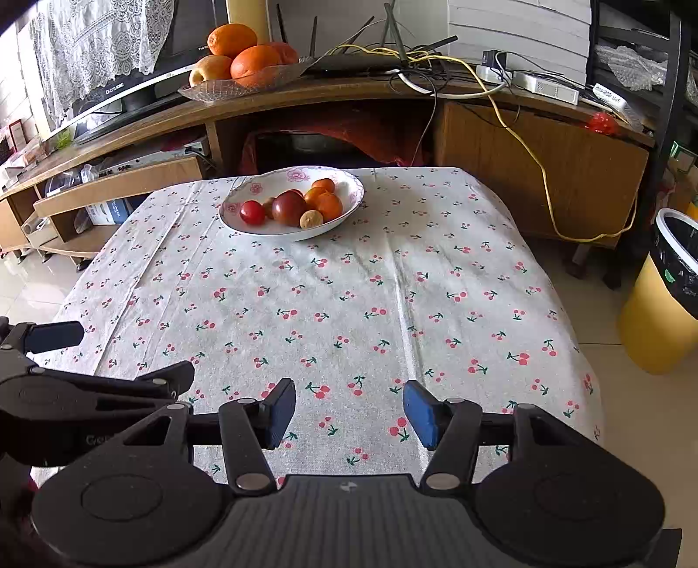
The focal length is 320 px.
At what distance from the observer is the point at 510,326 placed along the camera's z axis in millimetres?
253

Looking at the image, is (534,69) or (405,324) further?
(534,69)

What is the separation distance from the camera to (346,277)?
320 mm

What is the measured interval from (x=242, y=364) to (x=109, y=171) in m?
0.65

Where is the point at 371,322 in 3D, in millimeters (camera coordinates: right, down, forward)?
(19, 12, 279)

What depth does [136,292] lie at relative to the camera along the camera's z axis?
31.5cm

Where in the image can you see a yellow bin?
(663, 293)

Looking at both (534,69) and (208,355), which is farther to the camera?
(534,69)

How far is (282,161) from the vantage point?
59.1cm

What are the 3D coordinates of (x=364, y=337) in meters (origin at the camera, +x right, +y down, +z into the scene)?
(0.013, 0.025, 0.268)

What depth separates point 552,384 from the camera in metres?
0.20

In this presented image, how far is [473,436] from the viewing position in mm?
73

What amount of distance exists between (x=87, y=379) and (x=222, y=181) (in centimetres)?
46.1

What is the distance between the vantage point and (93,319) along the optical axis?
0.29 meters

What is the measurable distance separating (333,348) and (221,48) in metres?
0.54

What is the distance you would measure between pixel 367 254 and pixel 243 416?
279 millimetres

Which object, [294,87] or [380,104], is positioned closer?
[294,87]

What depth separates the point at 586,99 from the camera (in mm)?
427
